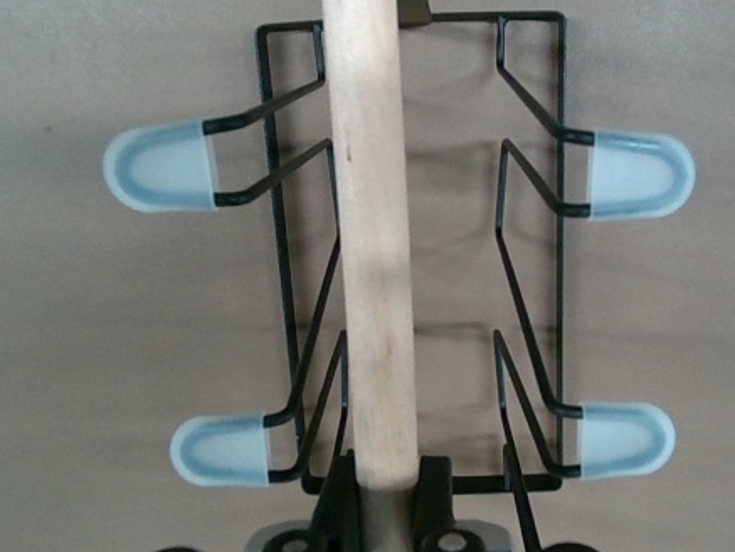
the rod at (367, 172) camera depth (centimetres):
12.4
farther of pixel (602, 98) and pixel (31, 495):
pixel (31, 495)
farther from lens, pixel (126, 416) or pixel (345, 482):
pixel (126, 416)
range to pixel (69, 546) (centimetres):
38.0
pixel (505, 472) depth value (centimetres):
33.2
